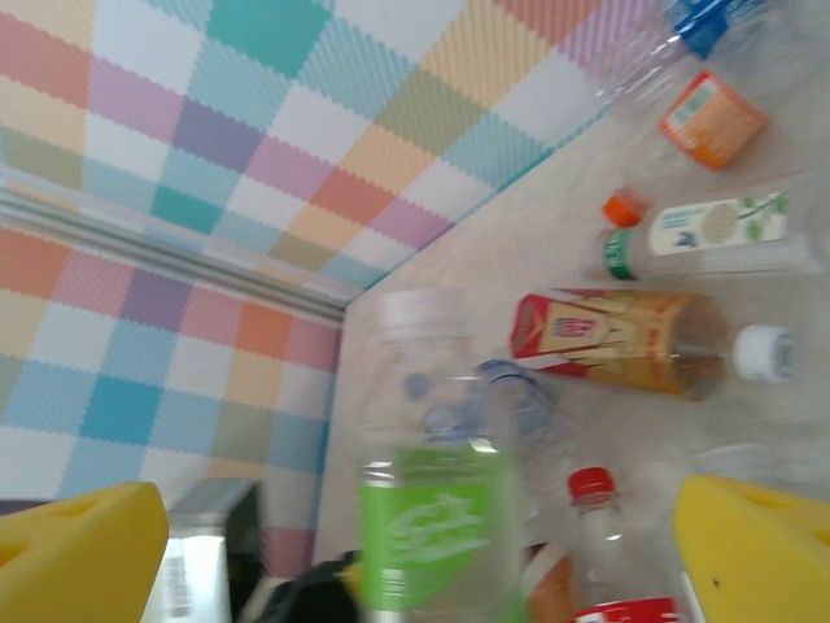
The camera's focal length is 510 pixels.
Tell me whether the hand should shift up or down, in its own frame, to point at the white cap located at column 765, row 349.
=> Go down.
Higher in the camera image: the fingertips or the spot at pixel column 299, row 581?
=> In the camera image, the fingertips appear higher than the spot at pixel column 299, row 581.
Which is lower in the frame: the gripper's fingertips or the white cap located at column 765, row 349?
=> In the frame, the gripper's fingertips appear lower than the white cap located at column 765, row 349.
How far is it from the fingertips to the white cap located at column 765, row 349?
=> 24.8 cm from the fingertips.
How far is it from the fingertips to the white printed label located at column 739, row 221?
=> 27.2 cm from the fingertips.
